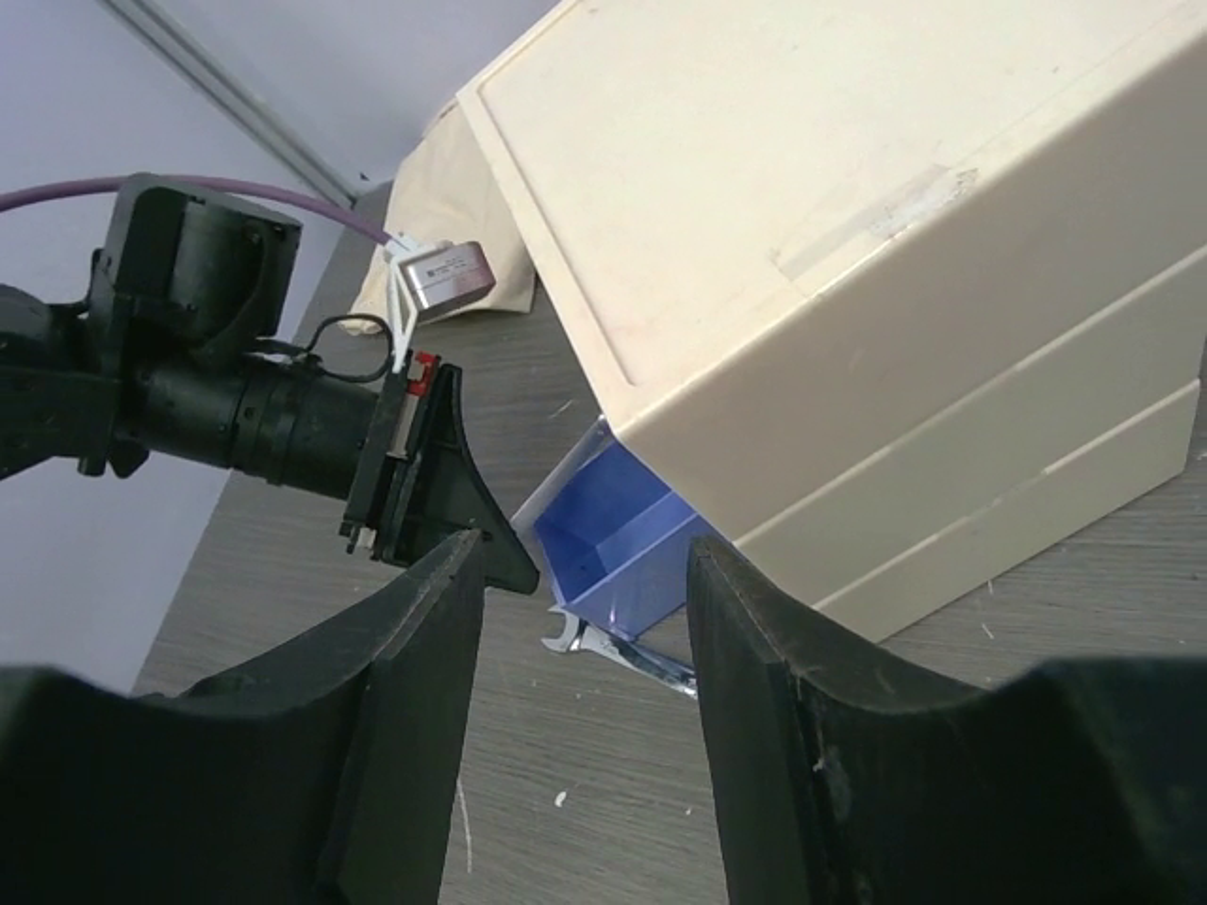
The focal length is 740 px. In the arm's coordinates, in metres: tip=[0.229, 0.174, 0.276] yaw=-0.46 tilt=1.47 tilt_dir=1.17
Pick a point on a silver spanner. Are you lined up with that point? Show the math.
Silver spanner: pixel (627, 651)
Spot straight below the gripper: (642, 591)
Offset right in the image: about -0.136 m
Offset up in the image: about 0.078 m (measured parallel to the ground, though from here the point appears below the landing spot)
Image right, in the arm's axes = (cos(yaw), sin(yaw)) = (cos(-0.46), sin(-0.46)) = (0.896, -0.444)
Image up, in the arm's axes = (-sin(yaw), cos(yaw)) = (0.444, 0.896)
Move = offset right * image right + offset up * image up = -0.136 * (0.896, -0.444) + 0.078 * (0.444, 0.896) = (-0.087, 0.130) m
Target = tip + move = (0.229, 0.174) + (-0.087, 0.130) = (0.142, 0.304) m
Length of the move = sqrt((-0.087)^2 + 0.130^2) = 0.156 m
Lined up (within 0.02 m)? 0.156 >= 0.02, so no
